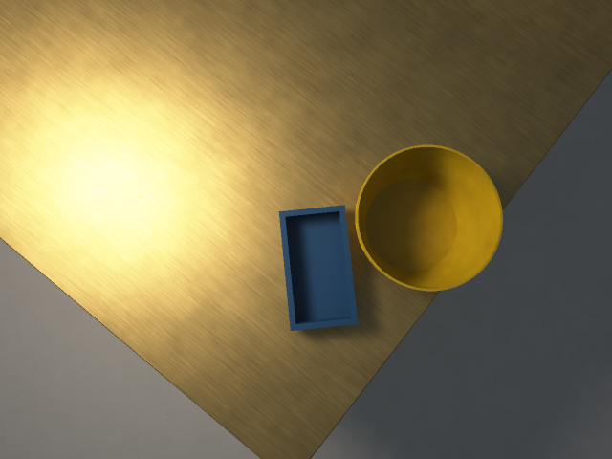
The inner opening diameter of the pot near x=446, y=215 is 180 millimetres.
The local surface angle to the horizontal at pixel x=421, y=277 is 73°.
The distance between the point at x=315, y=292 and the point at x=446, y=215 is 224 millimetres.
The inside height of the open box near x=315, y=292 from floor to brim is 29 millimetres.
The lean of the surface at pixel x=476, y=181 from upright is 8°.
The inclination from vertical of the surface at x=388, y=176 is 18°.
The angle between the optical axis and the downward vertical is 5°.
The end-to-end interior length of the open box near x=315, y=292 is 150 millimetres.
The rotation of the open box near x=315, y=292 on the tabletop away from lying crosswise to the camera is 84°.
